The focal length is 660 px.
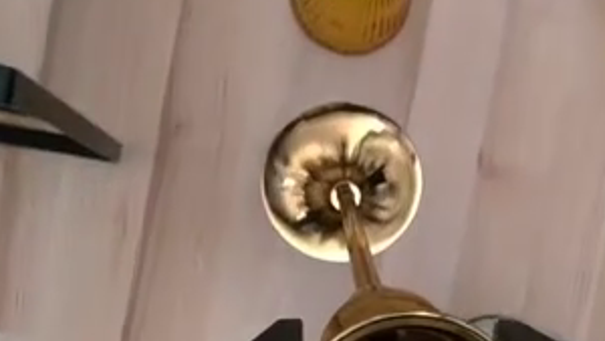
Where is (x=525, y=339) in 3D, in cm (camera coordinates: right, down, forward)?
(3.2, 2.4, 9.1)

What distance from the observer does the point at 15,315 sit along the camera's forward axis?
359 mm

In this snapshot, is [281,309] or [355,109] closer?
[355,109]

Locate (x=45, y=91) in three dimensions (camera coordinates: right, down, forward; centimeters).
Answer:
(-8.5, -2.5, 22.5)

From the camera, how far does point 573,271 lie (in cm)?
39.5

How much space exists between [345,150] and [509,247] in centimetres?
17.2

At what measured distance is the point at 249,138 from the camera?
379 mm

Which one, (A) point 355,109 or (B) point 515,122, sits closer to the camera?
(A) point 355,109

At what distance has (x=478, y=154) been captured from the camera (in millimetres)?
392

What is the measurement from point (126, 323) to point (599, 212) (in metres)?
0.29

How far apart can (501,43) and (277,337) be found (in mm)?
342

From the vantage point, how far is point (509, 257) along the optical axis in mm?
391

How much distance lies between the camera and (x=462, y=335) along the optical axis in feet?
0.28

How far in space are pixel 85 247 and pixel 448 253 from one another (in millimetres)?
209

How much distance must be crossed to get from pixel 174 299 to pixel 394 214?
0.512ft

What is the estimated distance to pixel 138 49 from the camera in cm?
37.5

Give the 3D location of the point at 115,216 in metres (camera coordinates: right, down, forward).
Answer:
(-0.103, 0.026, 0.368)

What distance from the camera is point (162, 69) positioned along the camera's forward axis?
376 millimetres

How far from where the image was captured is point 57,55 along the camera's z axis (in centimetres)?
37.0

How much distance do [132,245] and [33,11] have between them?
17.0cm
